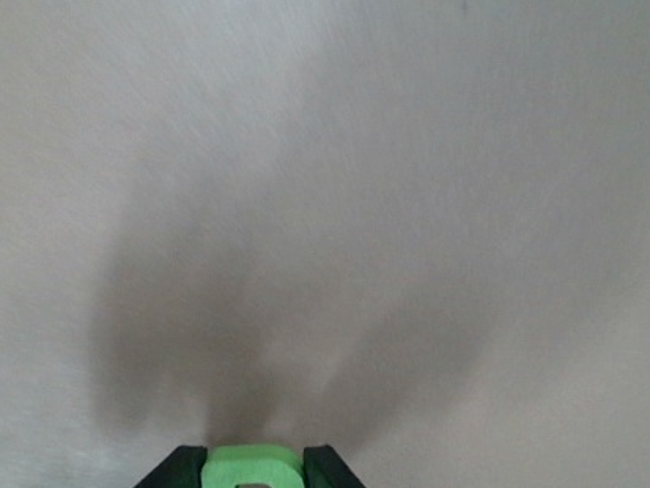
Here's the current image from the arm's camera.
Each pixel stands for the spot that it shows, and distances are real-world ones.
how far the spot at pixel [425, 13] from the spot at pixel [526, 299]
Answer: 8.1 cm
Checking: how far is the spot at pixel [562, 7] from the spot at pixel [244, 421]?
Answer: 13.8 cm
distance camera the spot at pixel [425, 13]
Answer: 15.8 cm
